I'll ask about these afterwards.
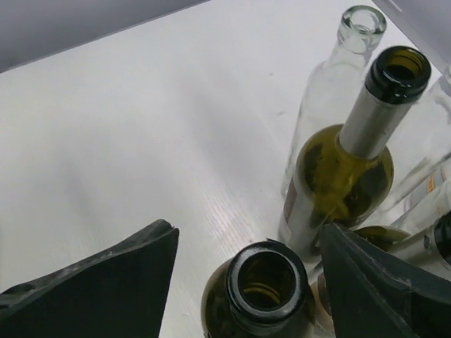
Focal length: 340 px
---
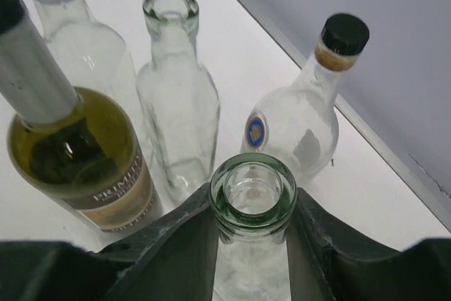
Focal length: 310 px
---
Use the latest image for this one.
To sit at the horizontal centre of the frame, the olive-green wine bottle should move right.
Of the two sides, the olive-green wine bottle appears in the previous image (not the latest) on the right.
